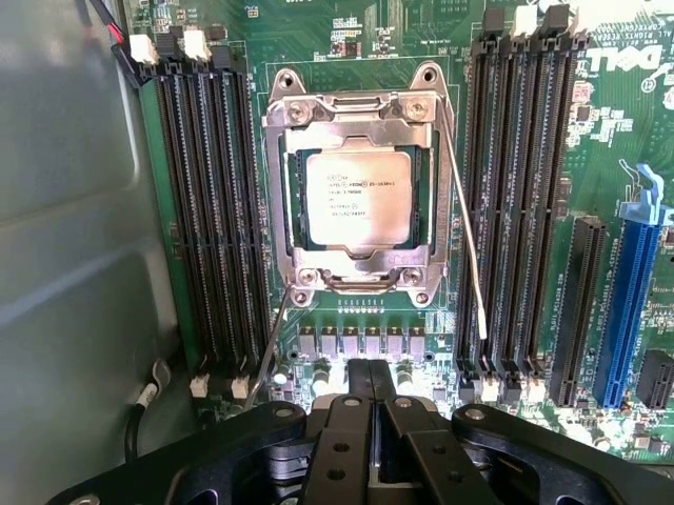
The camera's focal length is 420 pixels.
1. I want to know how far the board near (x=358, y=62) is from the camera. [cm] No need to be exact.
16cm
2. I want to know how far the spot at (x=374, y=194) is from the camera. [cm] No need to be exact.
17cm
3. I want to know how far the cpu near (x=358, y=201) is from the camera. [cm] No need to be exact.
17cm
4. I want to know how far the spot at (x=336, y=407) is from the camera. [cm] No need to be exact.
11cm
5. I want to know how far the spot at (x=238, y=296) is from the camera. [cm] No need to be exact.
20cm
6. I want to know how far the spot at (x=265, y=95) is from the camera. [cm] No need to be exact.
17cm
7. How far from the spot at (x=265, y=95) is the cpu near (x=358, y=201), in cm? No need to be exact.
6cm
